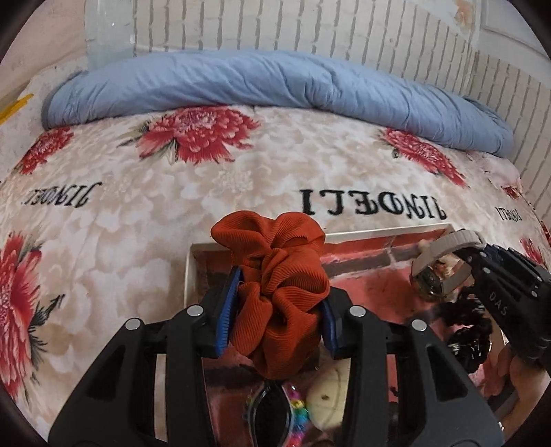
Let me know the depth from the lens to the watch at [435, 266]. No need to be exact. Roughly 196 millimeters
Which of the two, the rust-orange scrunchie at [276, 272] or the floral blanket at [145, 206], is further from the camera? The floral blanket
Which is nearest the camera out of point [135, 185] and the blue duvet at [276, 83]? Point [135, 185]
